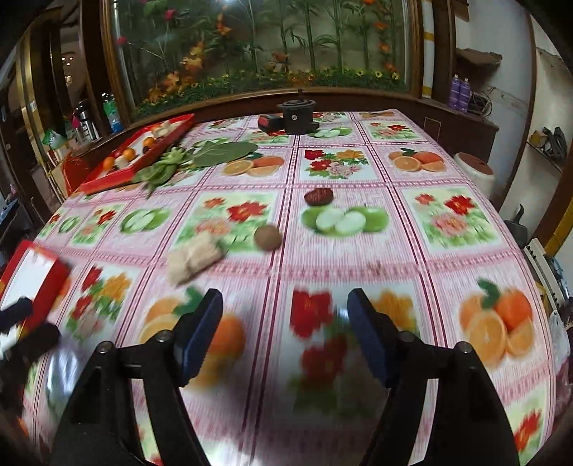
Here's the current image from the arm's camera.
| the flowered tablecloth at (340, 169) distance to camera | 27.7 cm |
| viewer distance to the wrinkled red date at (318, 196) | 22.1 cm |
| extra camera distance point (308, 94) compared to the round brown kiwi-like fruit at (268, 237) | 76.7 cm |
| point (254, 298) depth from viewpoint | 15.8 cm |
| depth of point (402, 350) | 6.5 cm |
